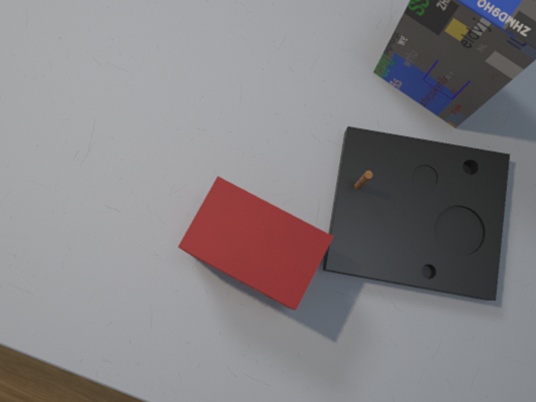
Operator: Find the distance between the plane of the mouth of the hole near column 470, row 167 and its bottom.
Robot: approximately 1.8 cm
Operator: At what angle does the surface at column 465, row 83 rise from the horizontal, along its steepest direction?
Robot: approximately 90°
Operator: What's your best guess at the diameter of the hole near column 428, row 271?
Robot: approximately 1.4 cm
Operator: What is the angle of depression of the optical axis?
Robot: approximately 79°
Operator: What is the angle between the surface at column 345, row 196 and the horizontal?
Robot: approximately 0°
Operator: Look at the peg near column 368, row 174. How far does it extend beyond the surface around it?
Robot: approximately 4.8 cm
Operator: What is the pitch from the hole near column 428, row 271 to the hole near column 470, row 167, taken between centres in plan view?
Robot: approximately 10.9 cm
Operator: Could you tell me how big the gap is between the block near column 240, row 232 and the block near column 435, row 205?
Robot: approximately 0.5 cm
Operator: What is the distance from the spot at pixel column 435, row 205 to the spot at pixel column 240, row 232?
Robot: approximately 19.5 cm
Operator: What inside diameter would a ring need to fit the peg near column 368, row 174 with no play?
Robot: approximately 0.7 cm
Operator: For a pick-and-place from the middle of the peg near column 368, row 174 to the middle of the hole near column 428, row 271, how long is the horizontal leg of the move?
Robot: approximately 10.1 cm
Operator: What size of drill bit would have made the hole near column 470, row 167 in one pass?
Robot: approximately 1.5 cm
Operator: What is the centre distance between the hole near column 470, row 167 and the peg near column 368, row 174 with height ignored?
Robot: approximately 10.9 cm
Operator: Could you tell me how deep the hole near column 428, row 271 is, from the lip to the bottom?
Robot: approximately 1.5 cm
